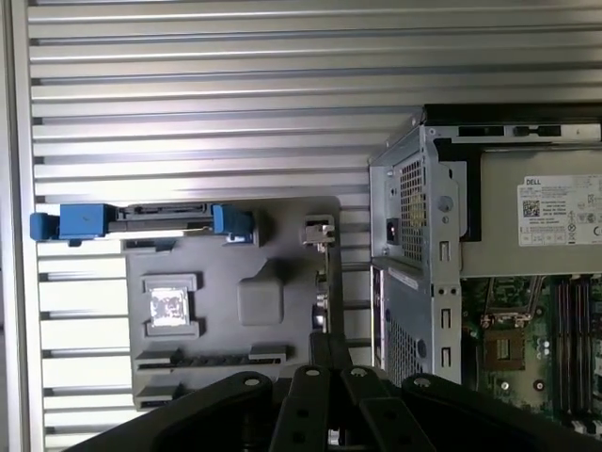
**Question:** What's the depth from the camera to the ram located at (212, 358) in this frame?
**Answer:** about 36.8 cm

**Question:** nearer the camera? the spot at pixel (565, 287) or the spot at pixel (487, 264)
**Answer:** the spot at pixel (487, 264)

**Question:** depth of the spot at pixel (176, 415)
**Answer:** about 8.7 cm

